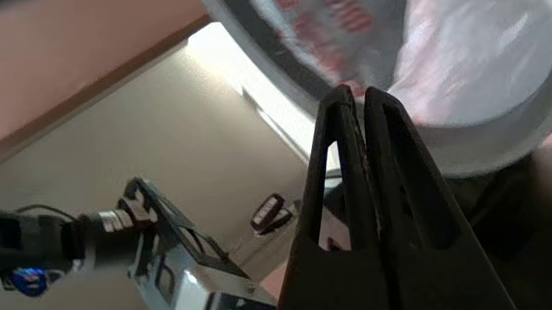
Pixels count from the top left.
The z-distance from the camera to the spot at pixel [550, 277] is 21.5 inches.
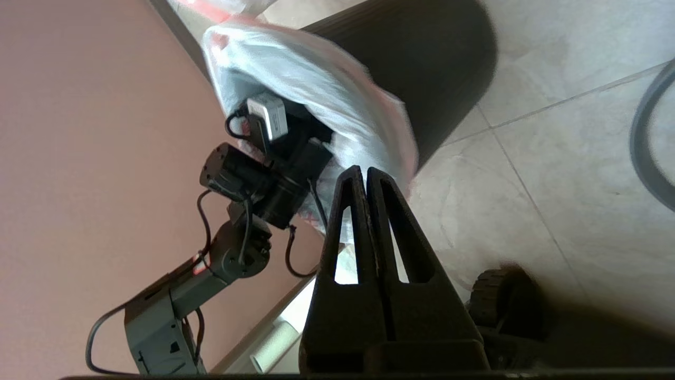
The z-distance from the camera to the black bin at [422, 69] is 14.0 inches.
